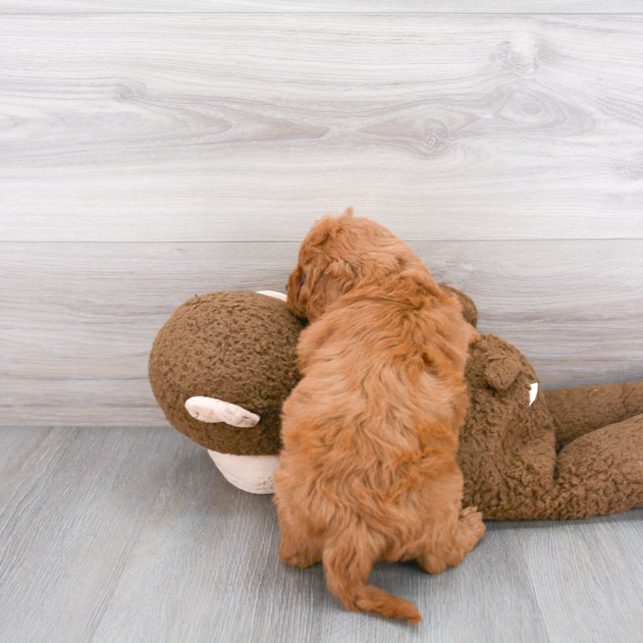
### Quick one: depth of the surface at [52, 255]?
840 millimetres

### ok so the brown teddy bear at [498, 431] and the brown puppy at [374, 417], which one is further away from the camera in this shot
The brown teddy bear

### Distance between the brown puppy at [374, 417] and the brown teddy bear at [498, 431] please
171 millimetres

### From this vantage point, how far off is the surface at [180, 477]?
822 millimetres

